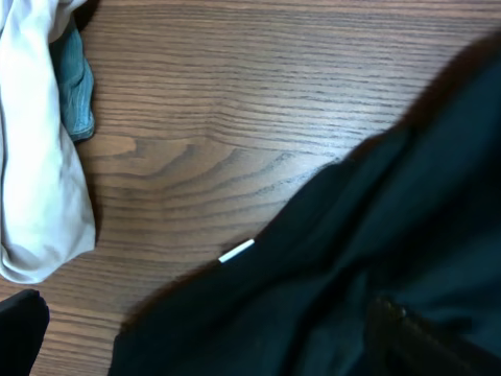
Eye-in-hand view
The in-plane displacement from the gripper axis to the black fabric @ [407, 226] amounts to 12.6 centimeters right and 4.1 centimeters down.
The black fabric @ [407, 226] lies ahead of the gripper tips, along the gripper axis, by 10.7 centimeters.
